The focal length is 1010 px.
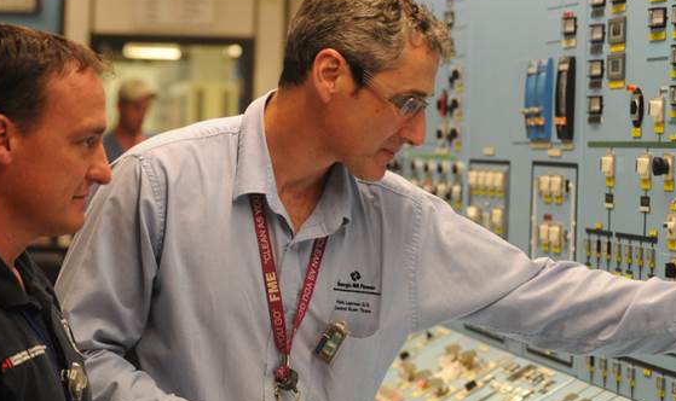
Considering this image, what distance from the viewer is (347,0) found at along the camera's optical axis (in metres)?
2.18

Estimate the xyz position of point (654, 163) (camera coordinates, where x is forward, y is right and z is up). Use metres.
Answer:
(3.25, 1.03, 0.12)

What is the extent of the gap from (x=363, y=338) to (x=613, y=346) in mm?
616

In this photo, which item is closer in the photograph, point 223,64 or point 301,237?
point 301,237

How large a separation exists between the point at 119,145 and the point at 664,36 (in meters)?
4.13

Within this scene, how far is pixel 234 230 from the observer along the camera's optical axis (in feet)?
7.27

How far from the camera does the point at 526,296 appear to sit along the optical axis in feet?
8.03

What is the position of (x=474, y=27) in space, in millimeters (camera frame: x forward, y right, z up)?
(4445, 603, 765)

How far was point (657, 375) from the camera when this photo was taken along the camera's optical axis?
131 inches

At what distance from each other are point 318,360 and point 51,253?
4086 millimetres

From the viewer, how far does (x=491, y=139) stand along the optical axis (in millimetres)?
4338

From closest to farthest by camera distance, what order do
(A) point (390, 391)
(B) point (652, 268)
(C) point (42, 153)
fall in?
(C) point (42, 153)
(B) point (652, 268)
(A) point (390, 391)

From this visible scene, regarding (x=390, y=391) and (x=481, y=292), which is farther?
(x=390, y=391)

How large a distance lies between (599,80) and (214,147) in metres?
1.81

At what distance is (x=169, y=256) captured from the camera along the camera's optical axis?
2147mm

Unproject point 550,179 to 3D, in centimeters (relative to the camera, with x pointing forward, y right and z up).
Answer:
(388, 82, 8)

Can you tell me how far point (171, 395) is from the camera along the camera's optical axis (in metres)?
2.05

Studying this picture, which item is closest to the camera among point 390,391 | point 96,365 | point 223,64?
point 96,365

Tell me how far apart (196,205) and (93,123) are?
20.8 inches

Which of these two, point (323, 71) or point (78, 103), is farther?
point (323, 71)

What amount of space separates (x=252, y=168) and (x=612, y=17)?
71.4 inches

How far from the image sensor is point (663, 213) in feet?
10.7

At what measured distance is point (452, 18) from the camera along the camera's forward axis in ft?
15.2
